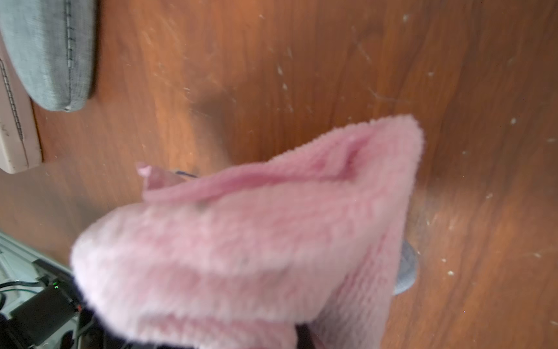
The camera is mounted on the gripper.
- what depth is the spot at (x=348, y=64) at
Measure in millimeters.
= 101
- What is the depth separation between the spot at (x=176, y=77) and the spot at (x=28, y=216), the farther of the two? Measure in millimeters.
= 202
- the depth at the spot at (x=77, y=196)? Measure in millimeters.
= 254
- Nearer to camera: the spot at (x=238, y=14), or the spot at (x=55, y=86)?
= spot at (x=238, y=14)
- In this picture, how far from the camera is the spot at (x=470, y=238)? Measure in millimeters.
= 108
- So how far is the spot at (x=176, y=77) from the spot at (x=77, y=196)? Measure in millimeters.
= 220
